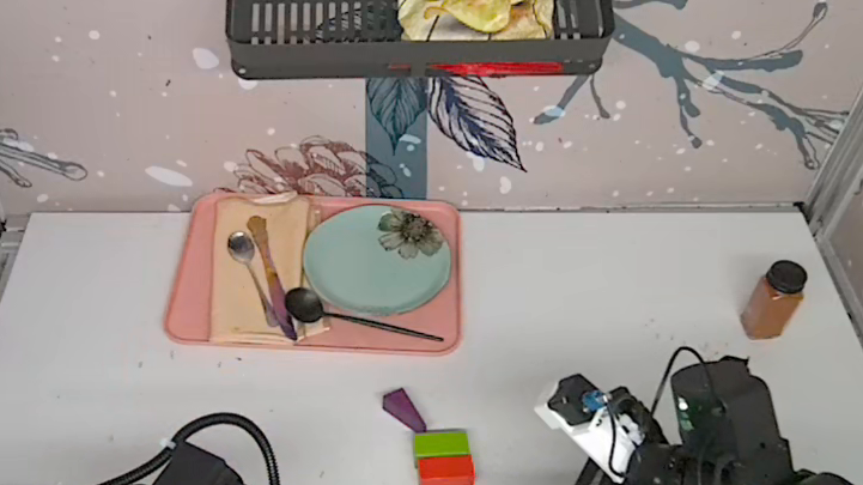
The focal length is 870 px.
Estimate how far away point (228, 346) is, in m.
1.075
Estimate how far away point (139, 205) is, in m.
1.257
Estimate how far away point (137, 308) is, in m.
1.133
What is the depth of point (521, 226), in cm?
125.1
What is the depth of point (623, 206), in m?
1.273
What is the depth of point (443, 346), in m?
1.080
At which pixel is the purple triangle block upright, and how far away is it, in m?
(397, 402), 1.006 m
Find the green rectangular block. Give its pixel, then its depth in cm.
(425, 443), 98.3 cm
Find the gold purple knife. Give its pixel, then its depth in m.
(256, 223), 1.216 m
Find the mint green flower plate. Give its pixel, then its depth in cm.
(377, 259), 116.5 cm
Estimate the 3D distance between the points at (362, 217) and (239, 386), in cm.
29.6
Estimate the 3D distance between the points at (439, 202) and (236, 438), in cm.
58.4
